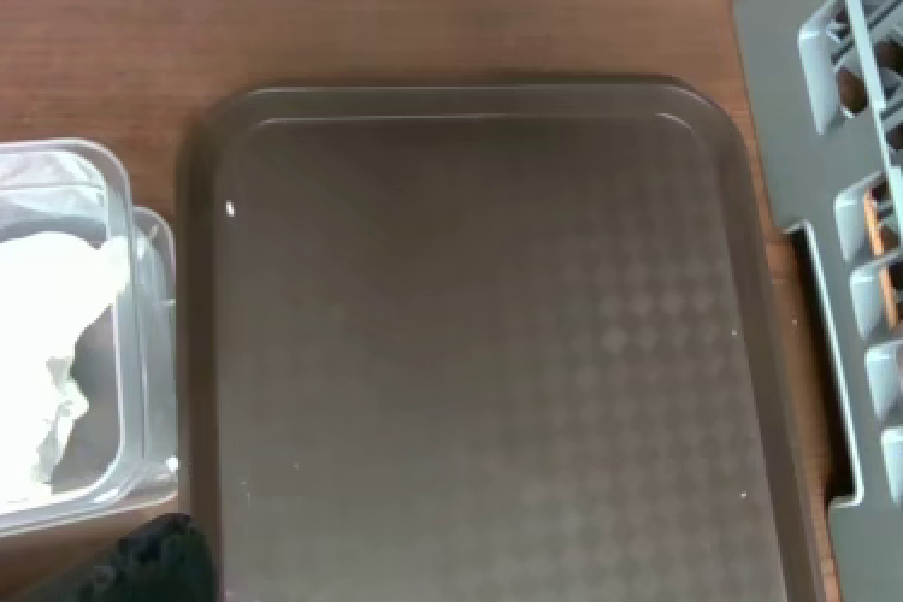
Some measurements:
Question: Is the white tissue located at (18, 294) at a distance of less than 20 centimeters from the tips of the gripper fingers? Return a boolean.
Answer: False

